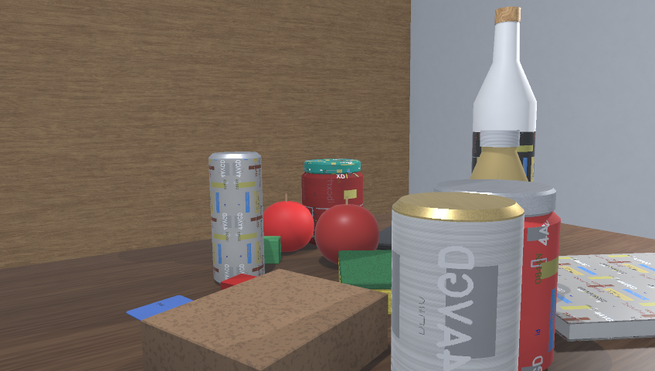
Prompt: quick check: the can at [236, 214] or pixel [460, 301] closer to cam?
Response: pixel [460, 301]

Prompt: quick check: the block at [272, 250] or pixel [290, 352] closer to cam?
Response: pixel [290, 352]

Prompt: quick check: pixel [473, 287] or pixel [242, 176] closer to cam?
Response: pixel [473, 287]

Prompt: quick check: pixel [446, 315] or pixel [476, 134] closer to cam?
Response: pixel [446, 315]

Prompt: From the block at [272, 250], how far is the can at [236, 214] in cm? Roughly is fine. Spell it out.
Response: ten centimetres

